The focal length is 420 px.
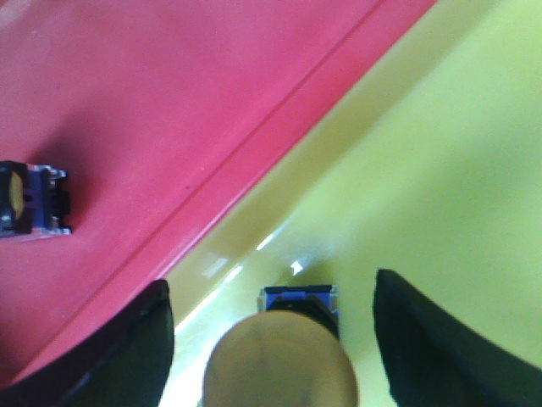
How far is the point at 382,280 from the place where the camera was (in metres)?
0.109

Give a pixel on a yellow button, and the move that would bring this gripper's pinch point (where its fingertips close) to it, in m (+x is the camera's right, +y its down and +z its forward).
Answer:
[281,360], offset (0.000, 0.007, -0.018)

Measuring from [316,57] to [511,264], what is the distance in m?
0.114

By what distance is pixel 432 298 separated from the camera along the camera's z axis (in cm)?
16.5

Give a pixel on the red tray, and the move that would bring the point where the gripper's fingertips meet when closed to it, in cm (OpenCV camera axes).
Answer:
(170, 102), offset (-4.8, -7.4, 7.4)

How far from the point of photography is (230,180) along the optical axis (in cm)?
15.1

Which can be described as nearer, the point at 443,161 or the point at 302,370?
the point at 302,370

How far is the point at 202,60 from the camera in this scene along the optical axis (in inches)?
7.46

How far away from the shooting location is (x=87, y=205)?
0.634ft

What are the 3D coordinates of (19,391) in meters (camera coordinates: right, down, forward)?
(-0.039, 0.031, 0.066)

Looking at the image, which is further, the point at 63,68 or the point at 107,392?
the point at 63,68

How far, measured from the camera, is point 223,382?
10.1 centimetres

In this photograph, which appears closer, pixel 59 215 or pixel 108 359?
pixel 108 359

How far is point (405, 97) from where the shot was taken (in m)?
0.173

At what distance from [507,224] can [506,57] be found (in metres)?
0.066

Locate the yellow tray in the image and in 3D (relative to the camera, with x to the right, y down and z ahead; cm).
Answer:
(440, 170), at (6.9, -1.0, 16.9)

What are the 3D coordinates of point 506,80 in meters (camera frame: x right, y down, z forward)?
(0.094, -0.045, 0.167)

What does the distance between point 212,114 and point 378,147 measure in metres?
0.074

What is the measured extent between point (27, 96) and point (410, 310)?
199 millimetres

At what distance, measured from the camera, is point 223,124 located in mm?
185
